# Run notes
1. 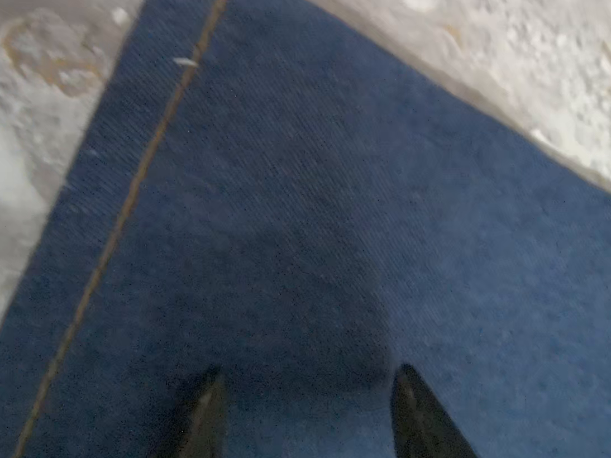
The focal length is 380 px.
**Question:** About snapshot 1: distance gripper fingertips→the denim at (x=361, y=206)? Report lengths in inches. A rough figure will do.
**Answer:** 2 inches

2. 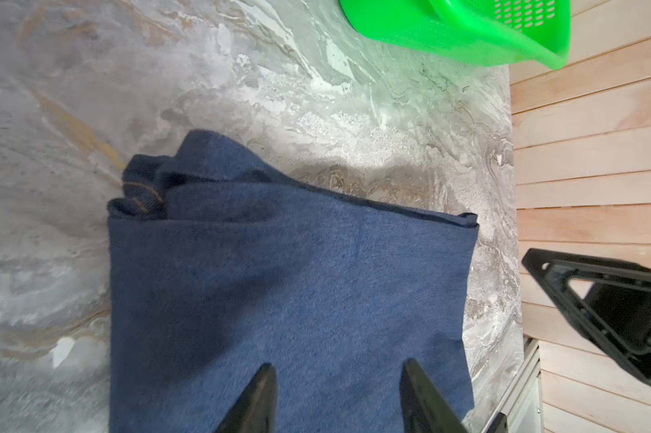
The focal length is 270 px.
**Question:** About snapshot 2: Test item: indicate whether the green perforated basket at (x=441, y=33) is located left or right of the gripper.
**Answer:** right

